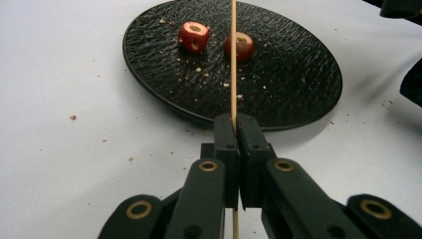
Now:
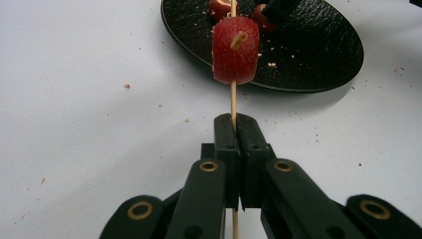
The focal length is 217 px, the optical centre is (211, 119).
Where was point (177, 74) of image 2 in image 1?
[133, 104]
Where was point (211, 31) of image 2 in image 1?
[178, 59]
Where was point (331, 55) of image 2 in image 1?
[308, 86]
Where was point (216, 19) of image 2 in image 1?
[185, 47]
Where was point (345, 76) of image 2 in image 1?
[319, 111]
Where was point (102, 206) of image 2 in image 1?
out of view
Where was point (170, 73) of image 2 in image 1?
[125, 103]
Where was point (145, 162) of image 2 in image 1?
[69, 211]
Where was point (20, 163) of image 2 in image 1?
out of view
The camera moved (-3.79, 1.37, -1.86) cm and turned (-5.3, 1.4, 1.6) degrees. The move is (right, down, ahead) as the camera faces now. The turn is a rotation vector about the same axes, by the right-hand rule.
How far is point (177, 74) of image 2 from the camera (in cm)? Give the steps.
In image 1: (133, 104)
Lens distortion: small
Without the rotation = (133, 104) rotated by (5.3, -1.4, -1.6) degrees = (125, 86)
Disparity in x = 125 - 177 = -52 px
Pixels from centre = 125 - 211 = -86 px
Depth = (focal length × move right - pixels from centre × move ahead) / disparity = (217 × (-3.79) - (-86) × (-1.86)) / (-52) = (-822.43 - 159.96) / (-52) = -982.39 / (-52) = 18.9 cm
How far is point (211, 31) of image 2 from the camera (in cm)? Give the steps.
In image 1: (178, 59)
Lens distortion: small
Without the rotation = (178, 59) rotated by (5.3, -1.4, -1.6) degrees = (169, 38)
Disparity in x = 169 - 211 = -42 px
Pixels from centre = 169 - 211 = -42 px
Depth = (focal length × move right - pixels from centre × move ahead) / disparity = (217 × (-3.79) - (-42) × (-1.86)) / (-42) = (-822.43 - 78.12) / (-42) = -900.55 / (-42) = 21.4 cm
